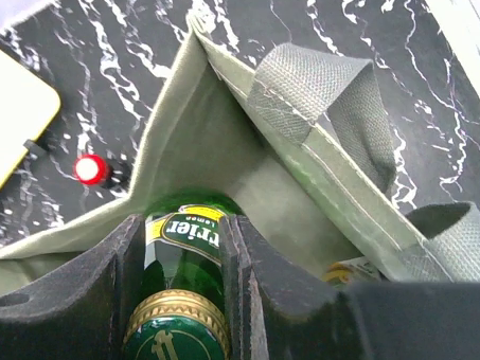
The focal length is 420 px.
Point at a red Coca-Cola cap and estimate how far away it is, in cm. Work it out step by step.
Pixel: (91, 168)
Opposite edges: (74, 169), (108, 169)
Size in pixels = 108 - 74 = 34 px
Actual size ≈ 3.8 cm
Depth = focal length * actual size / size in pixels = 420 * 3.8 / 34 = 46.9 cm
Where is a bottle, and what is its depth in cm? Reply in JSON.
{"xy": [176, 341], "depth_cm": 10.5}
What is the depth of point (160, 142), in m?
0.230
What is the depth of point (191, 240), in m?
0.140
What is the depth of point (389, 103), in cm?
47.1
